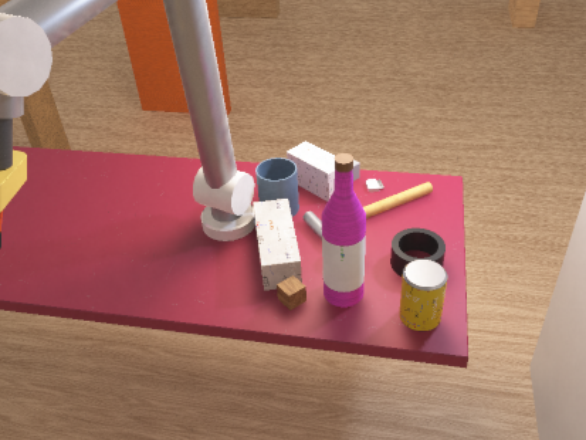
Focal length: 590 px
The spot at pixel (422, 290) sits 0.98 m from the camera.
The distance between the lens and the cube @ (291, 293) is 1.08 m.
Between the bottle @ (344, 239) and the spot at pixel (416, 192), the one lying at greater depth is the spot at pixel (416, 192).
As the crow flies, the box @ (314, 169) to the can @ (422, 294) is 0.45 m.
